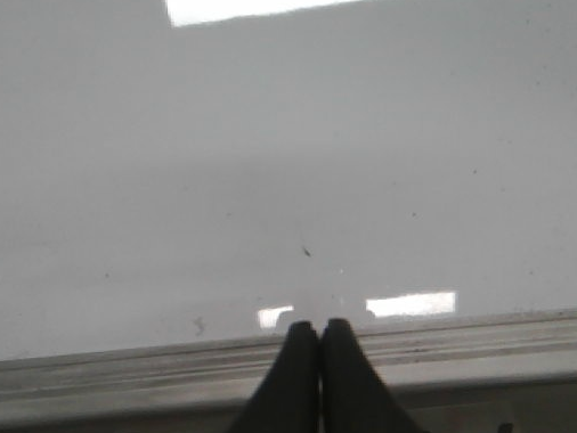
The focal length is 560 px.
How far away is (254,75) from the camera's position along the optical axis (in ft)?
0.64

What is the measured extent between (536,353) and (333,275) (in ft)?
0.22

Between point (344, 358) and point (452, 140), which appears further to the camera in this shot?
point (452, 140)

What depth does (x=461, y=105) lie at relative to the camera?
0.620ft

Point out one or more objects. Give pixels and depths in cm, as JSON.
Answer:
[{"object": "rail", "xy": [121, 387], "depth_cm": 18.1}, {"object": "board", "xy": [306, 251], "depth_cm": 19.0}]

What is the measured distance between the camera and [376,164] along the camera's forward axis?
19.0cm

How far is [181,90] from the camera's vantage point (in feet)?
0.64

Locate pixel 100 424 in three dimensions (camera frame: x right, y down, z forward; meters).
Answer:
(-0.059, 0.066, 0.182)

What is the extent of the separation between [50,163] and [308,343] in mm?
133

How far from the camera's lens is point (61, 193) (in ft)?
0.64

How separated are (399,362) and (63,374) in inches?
4.20

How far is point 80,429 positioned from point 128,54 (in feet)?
0.41

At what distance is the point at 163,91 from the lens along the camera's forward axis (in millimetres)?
196

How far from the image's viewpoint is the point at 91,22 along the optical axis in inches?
7.85

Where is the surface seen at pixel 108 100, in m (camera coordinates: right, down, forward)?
(-0.062, -0.040, 0.197)

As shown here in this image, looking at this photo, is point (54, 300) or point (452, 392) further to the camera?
point (54, 300)

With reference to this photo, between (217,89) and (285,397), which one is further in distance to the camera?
(217,89)

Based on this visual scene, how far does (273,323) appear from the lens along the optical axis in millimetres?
189
